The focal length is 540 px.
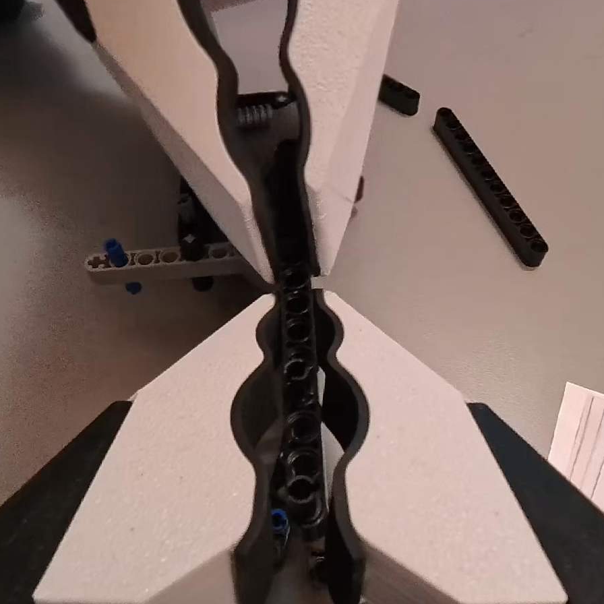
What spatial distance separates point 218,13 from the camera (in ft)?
1.028

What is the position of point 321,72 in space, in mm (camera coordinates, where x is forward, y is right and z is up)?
(115, 4, 46)

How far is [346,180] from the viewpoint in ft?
0.409

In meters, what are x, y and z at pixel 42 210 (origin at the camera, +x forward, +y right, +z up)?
(0.235, -0.111, 0.038)

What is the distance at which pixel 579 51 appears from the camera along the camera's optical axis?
0.919 feet

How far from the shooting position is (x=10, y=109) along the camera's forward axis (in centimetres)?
27.4

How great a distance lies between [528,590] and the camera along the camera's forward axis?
0.062 m

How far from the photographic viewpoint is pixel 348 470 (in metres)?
0.079

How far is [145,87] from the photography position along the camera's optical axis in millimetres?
116

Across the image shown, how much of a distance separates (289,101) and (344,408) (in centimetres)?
13.9

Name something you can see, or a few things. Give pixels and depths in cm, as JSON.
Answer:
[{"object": "loose black beam", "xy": [490, 189], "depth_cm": 22.0}]

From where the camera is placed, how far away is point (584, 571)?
0.065 metres
